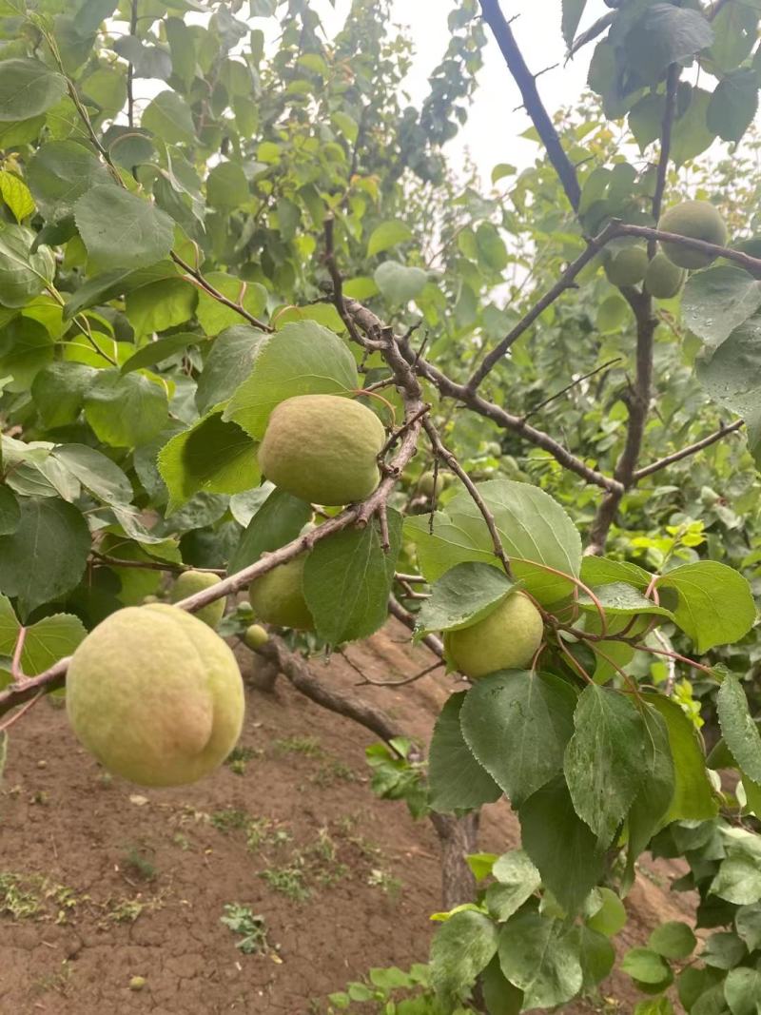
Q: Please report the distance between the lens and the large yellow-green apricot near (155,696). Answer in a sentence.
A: The image puts the large yellow-green apricot near (155,696) at a depth of 268mm.
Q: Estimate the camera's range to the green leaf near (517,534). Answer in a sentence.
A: The camera is separated from the green leaf near (517,534) by 380mm.
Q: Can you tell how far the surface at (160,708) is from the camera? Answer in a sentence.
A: The camera sees the surface at (160,708) at a depth of 268mm.
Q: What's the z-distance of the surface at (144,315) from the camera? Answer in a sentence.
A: From the viewpoint of this photo, the surface at (144,315) is 512mm away.
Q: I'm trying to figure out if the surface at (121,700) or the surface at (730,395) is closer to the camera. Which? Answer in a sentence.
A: Between the surface at (121,700) and the surface at (730,395), the one closer to the camera is the surface at (121,700).
